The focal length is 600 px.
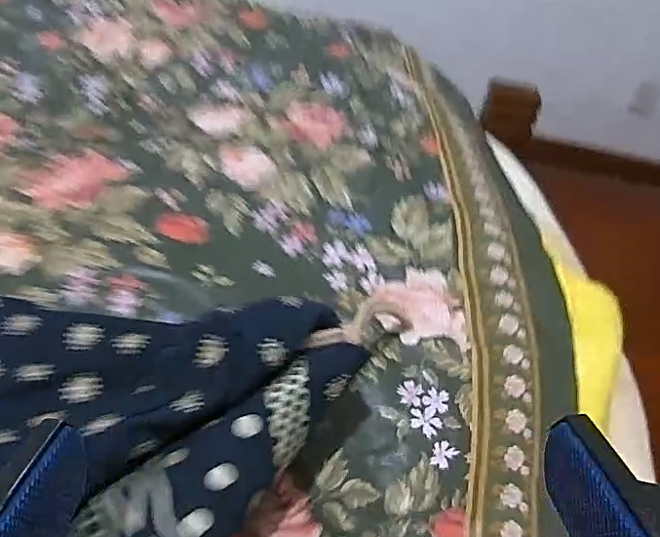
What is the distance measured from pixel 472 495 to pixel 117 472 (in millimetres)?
159

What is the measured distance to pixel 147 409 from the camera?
0.204 metres

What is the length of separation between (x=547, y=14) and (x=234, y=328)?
1.308 meters

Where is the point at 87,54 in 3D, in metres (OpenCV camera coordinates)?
(-0.214, -0.189, 0.476)

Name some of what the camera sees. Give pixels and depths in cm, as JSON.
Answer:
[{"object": "bed", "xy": [512, 276], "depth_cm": 34.0}]

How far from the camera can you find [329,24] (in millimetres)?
537

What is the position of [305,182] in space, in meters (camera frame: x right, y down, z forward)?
(-0.015, -0.054, 0.372)

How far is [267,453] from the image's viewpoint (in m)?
0.205

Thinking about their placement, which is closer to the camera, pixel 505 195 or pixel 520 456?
pixel 520 456

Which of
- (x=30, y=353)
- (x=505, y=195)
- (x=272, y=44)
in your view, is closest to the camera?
(x=30, y=353)

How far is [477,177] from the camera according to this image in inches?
16.20

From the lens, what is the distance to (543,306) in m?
0.325

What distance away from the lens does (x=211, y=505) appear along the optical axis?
0.188m

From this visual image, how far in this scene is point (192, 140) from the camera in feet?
1.284

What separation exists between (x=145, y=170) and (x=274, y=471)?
8.57 inches

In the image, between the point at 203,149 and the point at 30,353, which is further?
the point at 203,149

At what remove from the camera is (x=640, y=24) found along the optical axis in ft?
4.043

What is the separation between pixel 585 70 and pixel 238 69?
3.861 feet
